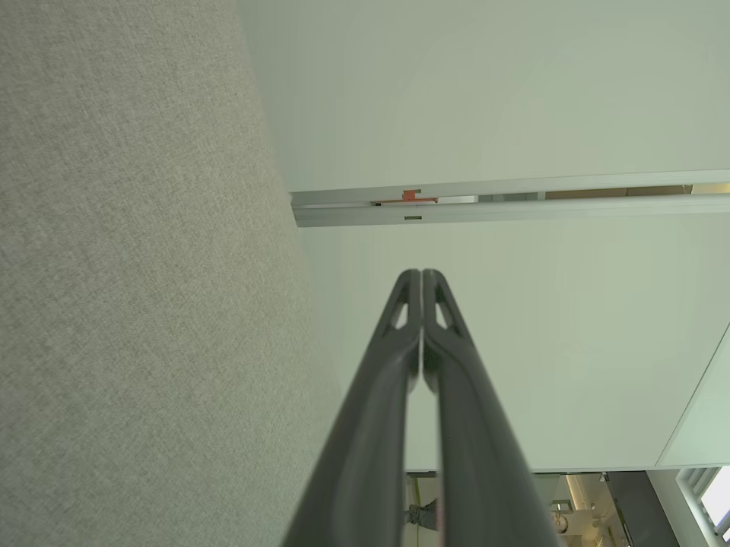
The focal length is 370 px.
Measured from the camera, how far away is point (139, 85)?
21.6 centimetres

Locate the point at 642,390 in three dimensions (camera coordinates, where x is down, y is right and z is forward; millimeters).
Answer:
(323, 754, 927)

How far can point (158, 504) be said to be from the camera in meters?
0.227

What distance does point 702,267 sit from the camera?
713 mm

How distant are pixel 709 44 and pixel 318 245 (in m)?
0.784

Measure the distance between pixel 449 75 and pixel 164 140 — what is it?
51.4 centimetres

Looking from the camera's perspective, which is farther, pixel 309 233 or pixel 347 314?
pixel 347 314

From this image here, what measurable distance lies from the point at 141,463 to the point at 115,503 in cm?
2.1

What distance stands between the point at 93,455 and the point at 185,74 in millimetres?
231

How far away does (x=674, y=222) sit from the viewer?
67.5 centimetres

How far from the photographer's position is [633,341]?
842 mm

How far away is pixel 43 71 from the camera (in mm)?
166

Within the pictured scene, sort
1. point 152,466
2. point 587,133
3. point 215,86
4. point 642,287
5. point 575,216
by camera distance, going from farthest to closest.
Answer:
point 642,287 > point 575,216 > point 587,133 > point 215,86 > point 152,466

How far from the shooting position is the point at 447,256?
0.776 m

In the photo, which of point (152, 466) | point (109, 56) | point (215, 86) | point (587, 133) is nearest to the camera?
point (109, 56)

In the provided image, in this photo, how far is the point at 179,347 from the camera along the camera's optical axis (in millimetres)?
244

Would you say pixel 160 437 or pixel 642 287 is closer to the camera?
pixel 160 437

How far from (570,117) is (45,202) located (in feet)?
2.306

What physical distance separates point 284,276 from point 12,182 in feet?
0.851

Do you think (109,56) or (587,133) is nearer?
(109,56)

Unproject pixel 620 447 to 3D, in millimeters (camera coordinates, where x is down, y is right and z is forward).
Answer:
(543, 792, 1066)

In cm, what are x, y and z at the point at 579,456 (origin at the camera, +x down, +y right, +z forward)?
(58.2, 67.9, 110.9)

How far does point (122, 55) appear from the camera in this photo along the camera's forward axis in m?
0.206
